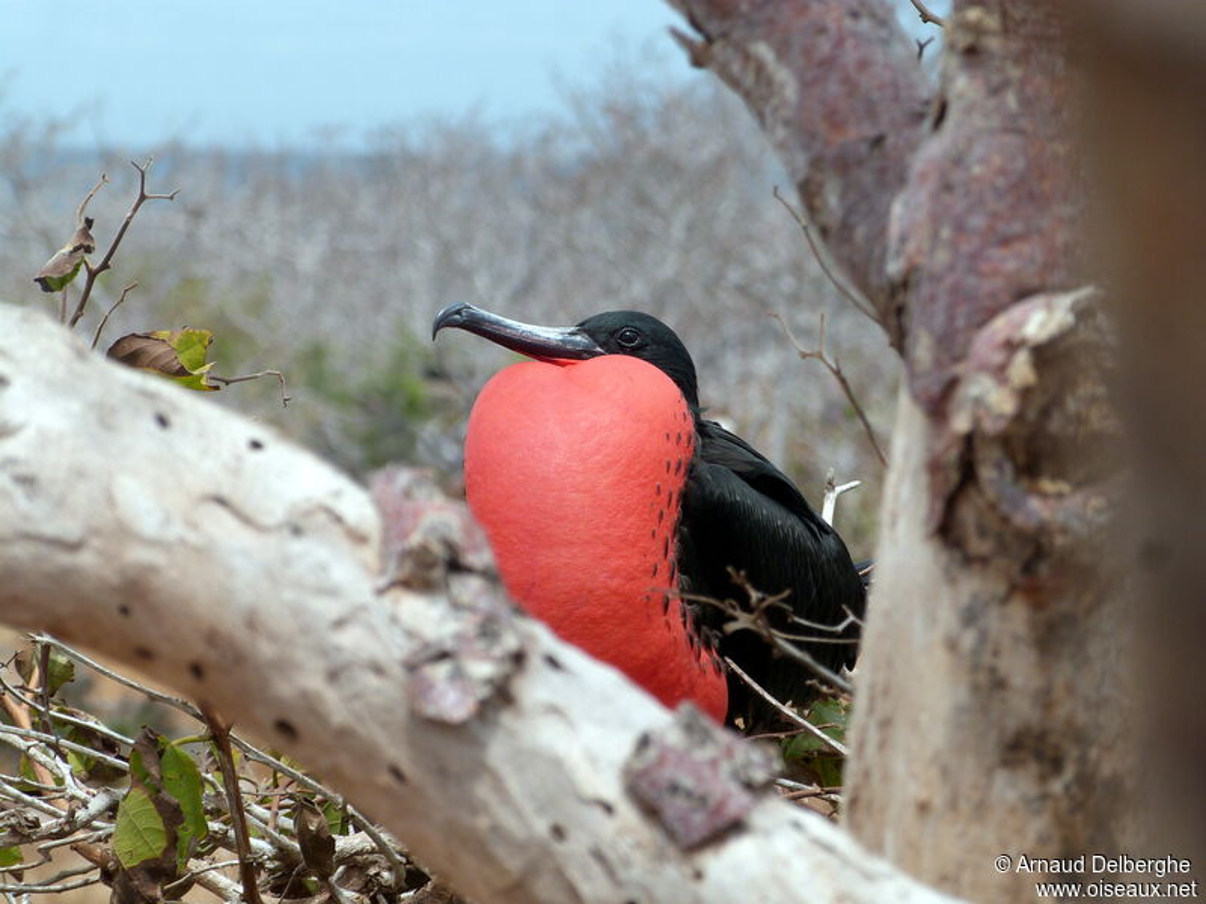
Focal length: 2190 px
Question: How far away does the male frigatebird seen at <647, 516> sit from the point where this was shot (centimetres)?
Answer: 133.7

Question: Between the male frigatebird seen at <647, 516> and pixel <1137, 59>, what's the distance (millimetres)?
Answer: 545

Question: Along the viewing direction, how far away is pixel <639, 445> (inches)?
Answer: 52.7

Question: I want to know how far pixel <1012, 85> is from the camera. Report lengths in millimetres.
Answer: 946

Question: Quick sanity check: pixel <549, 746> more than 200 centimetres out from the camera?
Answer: Nope.

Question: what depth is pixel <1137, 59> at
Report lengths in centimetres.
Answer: 86.2

